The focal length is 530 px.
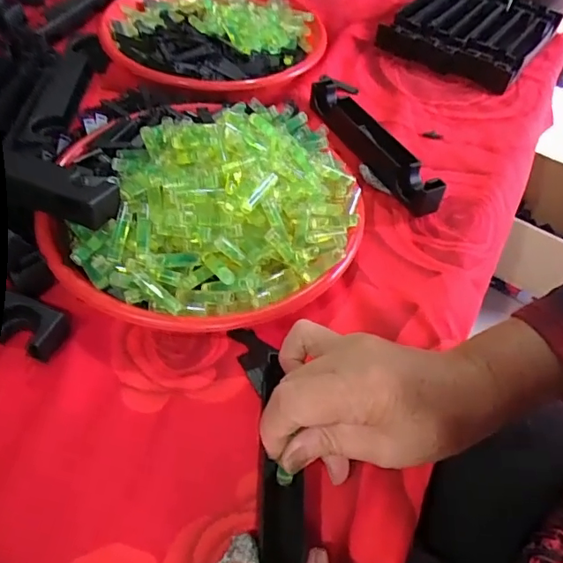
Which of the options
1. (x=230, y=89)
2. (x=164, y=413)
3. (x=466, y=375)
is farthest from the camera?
(x=230, y=89)

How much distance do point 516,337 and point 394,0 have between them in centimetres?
61.3

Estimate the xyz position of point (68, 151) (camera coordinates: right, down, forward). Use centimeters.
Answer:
(-18.1, -11.1, 44.9)

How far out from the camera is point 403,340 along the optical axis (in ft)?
1.30

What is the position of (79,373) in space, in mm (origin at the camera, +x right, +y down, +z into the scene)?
(-137, 63, 358)

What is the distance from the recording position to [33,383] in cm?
35.2

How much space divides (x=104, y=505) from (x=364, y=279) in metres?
0.24

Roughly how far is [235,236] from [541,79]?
1.670 feet

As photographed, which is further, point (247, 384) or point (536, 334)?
point (247, 384)

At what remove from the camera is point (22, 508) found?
0.31 m

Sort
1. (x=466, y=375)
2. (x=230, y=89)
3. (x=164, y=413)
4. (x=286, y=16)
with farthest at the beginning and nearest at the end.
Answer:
(x=286, y=16)
(x=230, y=89)
(x=164, y=413)
(x=466, y=375)

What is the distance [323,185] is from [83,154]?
20.2 centimetres

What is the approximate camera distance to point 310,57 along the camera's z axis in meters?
0.60

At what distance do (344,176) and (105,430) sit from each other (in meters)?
0.27

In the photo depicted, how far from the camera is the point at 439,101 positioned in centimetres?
59.8

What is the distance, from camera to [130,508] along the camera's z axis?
0.31 metres

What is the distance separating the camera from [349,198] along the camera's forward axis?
1.434 feet

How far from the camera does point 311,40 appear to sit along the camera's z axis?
1.978 ft

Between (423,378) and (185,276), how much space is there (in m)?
0.18

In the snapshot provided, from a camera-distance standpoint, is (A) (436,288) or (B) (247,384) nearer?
(B) (247,384)

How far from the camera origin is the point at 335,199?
0.43m

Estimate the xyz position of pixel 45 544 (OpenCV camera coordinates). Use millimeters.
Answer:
(-132, 148, 296)

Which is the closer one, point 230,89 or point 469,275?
point 469,275
